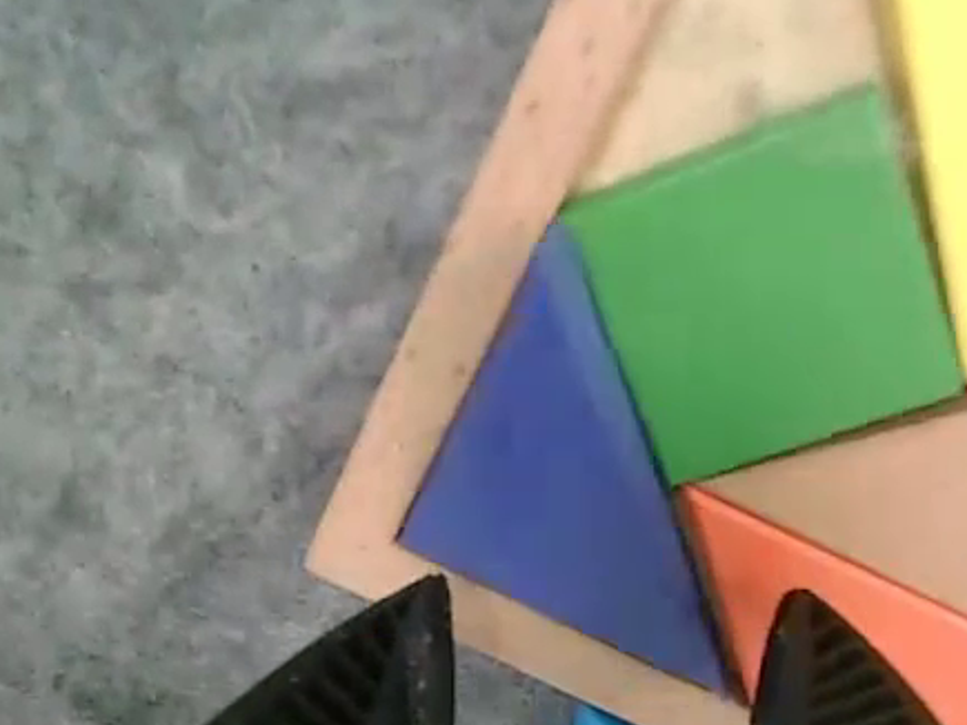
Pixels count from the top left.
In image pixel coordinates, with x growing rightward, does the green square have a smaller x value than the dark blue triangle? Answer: no
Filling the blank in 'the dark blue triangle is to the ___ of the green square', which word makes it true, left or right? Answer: left
